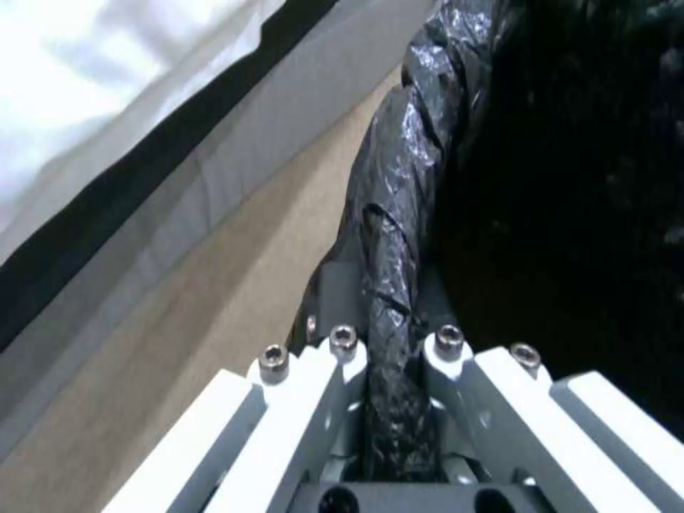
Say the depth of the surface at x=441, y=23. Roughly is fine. 15 centimetres.
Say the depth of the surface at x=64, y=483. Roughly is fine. 42 centimetres.
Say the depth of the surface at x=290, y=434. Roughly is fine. 7 centimetres.
